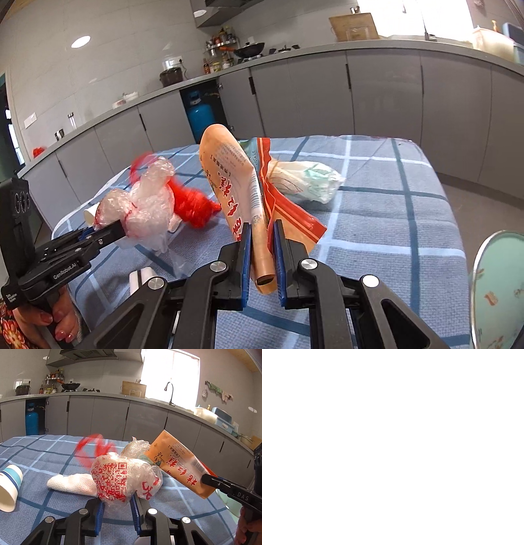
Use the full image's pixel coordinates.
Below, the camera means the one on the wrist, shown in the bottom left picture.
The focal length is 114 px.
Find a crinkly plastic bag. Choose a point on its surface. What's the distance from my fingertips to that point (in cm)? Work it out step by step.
Where the fingertips would meet: pixel (116, 492), depth: about 13.1 cm
Crinkly plastic bag: pixel (126, 479), depth: about 9.6 cm
Forward = object depth - fingertip depth = 9.6 - 13.1 = -3.5 cm
Right of the fingertips: about 0.8 cm
Down from the fingertips: about -2.0 cm
Distance = sqrt(forward^2 + right^2 + down^2) = sqrt((-3.5)^2 + 0.8^2 + (-2.0)^2) = 4.1 cm
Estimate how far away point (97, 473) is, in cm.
10.5
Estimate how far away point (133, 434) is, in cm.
125.7
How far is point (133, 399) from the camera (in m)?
1.079
